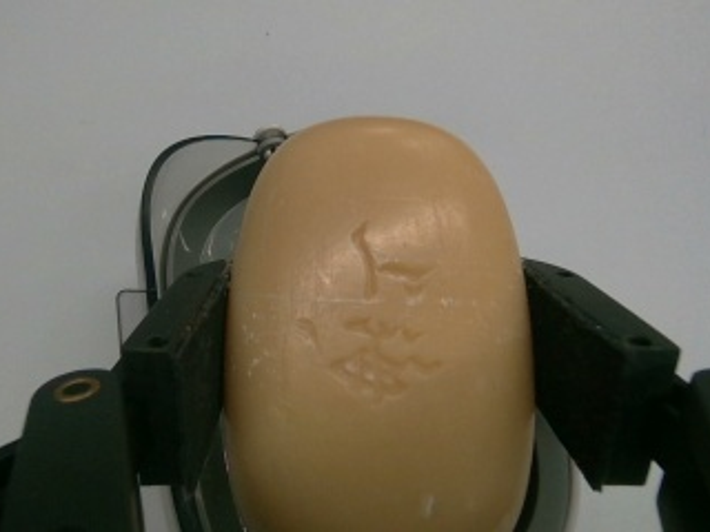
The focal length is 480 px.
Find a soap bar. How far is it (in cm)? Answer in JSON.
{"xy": [378, 380], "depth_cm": 7.6}
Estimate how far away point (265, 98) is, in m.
0.218
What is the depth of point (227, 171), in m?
0.144
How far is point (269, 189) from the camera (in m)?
0.092
